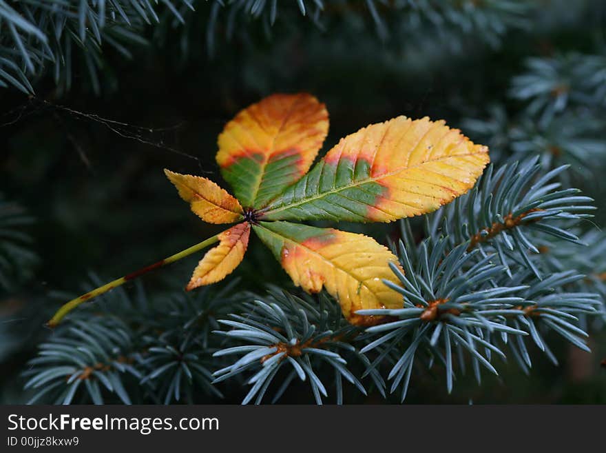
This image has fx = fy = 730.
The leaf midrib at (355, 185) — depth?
The z-distance from the camera to the leaf midrib at (355, 185) is 28.8 cm.
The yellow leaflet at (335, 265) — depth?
The z-distance from the camera to the yellow leaflet at (335, 265) is 26.8 cm.
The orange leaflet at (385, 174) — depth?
The z-distance from the camera to the orange leaflet at (385, 174) is 28.8 cm.
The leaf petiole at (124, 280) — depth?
The z-distance from the camera to the leaf petiole at (124, 280) is 28.2 cm.
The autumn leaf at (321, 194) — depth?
The z-distance from the camera to the autumn leaf at (321, 194) is 28.9 cm.
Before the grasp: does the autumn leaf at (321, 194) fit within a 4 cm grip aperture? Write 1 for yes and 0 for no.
0
